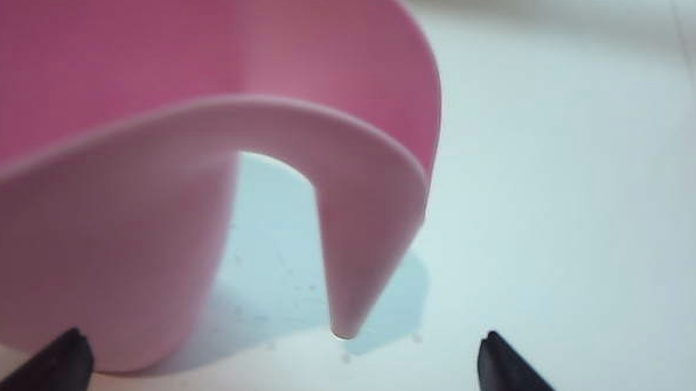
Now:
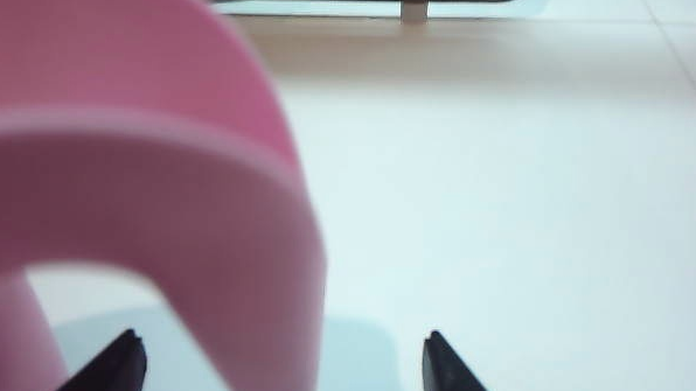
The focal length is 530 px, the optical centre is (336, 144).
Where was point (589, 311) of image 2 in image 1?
[555, 201]
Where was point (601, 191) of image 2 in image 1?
[586, 119]
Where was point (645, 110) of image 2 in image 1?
[638, 60]
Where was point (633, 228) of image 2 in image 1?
[604, 149]
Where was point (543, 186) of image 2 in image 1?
[540, 108]
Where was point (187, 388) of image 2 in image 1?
[253, 210]
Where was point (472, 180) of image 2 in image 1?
[484, 96]
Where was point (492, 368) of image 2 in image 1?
[476, 228]
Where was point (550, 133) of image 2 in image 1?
[555, 68]
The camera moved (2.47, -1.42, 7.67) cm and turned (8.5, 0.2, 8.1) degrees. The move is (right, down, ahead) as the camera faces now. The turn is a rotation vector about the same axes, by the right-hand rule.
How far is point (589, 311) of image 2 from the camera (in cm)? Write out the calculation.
Same point in image 1: (555, 201)
Lens distortion: small
Without the rotation = (555, 201) rotated by (-8.5, -0.2, -8.1) degrees = (569, 250)
Parallax in y = 250 - 311 = -61 px
Pixels from centre = 250 - 144 = 106 px
Depth = (focal length * move down - pixels from centre * move ahead) / parallax = (530 * (-1.42) - 106 * 7.67) / (-61) = (-752.6 - 813.02) / (-61) = -1565.62 / (-61) = 25.7 cm
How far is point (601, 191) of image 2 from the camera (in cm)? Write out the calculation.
Same point in image 1: (586, 119)
Lens distortion: small
Without the rotation = (586, 119) rotated by (-8.5, -0.2, -8.1) degrees = (583, 163)
Parallax in y = 163 - 191 = -28 px
Pixels from centre = 163 - 144 = 19 px
Depth = (focal length * move down - pixels from centre * move ahead) / parallax = (530 * (-1.42) - 19 * 7.67) / (-28) = (-752.6 - 145.73) / (-28) = -898.33 / (-28) = 32.1 cm
